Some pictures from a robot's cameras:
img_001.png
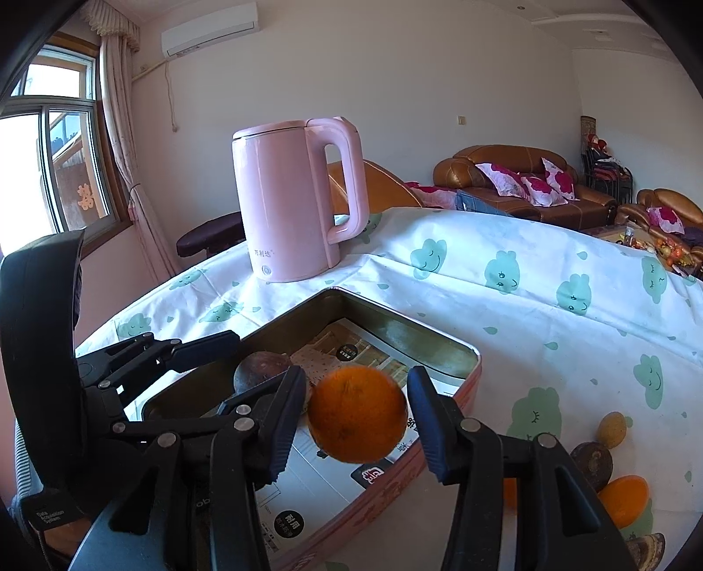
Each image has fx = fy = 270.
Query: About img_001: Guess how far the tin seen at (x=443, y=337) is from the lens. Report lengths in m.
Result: Estimated at 0.17 m.
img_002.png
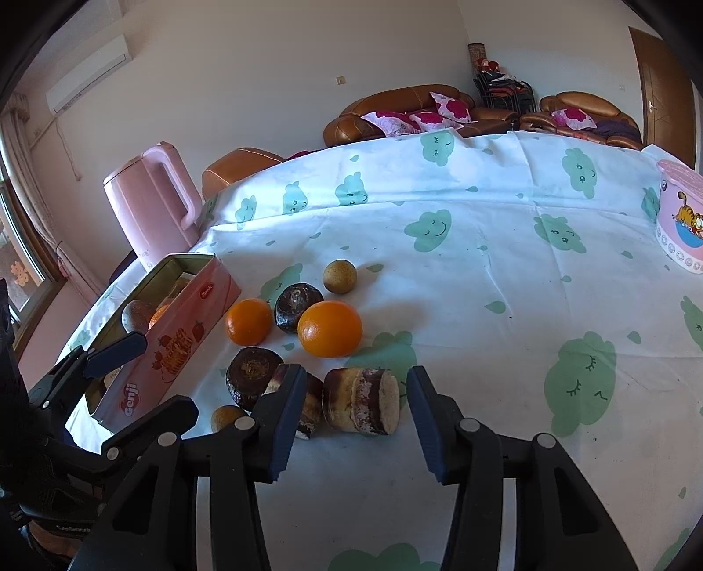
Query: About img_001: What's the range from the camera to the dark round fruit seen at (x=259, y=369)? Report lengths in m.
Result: It's 0.17 m away.
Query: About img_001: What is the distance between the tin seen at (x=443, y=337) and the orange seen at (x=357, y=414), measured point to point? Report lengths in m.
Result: Roughly 0.10 m.
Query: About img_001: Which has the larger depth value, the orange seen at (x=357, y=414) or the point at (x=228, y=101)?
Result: The point at (x=228, y=101).
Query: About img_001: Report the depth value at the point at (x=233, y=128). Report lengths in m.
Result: It's about 1.62 m away.
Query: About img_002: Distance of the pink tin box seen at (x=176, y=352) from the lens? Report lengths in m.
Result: Around 0.20 m.
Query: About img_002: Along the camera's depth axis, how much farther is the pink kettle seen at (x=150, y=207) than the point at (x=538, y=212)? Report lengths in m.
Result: My estimate is 0.13 m.
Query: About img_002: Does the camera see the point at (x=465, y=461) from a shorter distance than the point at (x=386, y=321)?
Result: yes
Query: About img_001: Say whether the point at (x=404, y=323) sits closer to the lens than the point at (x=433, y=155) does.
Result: yes
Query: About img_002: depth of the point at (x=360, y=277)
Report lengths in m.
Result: It's roughly 0.22 m from the lens.
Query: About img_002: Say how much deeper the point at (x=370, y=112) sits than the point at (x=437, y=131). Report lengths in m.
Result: 1.73 m, approximately.
